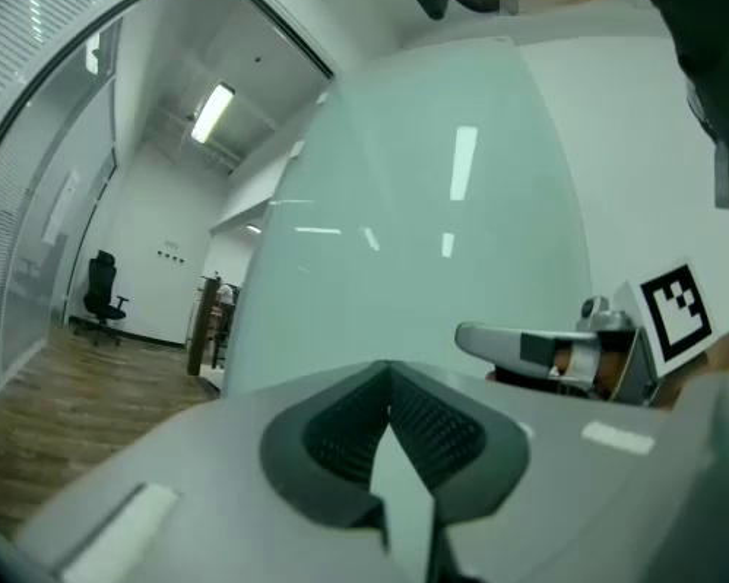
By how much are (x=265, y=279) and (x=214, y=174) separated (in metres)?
3.70

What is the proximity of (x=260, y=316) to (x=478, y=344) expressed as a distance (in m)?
0.58

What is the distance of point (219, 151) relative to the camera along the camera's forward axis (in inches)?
108.17

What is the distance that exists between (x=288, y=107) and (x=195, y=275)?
277.3cm

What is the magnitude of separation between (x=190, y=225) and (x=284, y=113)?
85.57 inches

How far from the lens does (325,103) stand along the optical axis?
75.1 cm

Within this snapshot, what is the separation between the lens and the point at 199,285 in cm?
311.4

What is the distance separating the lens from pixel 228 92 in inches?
53.87

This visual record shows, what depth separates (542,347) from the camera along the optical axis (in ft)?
0.41

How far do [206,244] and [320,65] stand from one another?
335.9cm

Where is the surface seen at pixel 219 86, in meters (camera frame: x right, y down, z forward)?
(-1.384, -1.747, 1.297)

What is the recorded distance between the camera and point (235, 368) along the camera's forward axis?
59.0 cm

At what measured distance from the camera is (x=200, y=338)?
7.253 feet

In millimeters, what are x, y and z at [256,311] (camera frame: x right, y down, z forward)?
(-308, 64, 612)

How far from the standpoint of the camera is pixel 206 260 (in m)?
3.14

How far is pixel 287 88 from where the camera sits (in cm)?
184.4

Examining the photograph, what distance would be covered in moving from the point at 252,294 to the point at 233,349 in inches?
6.69

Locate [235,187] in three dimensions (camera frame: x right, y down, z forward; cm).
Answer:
(-190.3, -142.8, 276.9)
